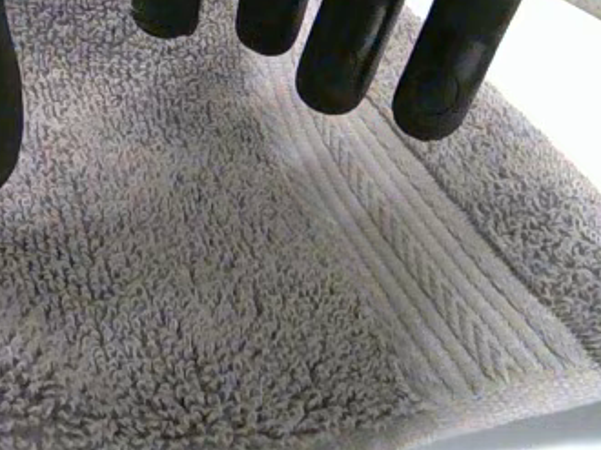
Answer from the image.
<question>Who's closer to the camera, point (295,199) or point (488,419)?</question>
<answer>point (488,419)</answer>
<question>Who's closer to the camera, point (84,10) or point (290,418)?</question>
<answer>point (290,418)</answer>
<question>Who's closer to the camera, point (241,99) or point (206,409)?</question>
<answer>point (206,409)</answer>
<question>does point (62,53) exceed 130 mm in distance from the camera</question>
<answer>yep</answer>
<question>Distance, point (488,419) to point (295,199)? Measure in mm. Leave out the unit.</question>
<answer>64</answer>
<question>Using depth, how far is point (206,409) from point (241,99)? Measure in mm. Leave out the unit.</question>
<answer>96</answer>
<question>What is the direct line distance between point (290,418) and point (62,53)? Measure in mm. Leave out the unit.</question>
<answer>109</answer>
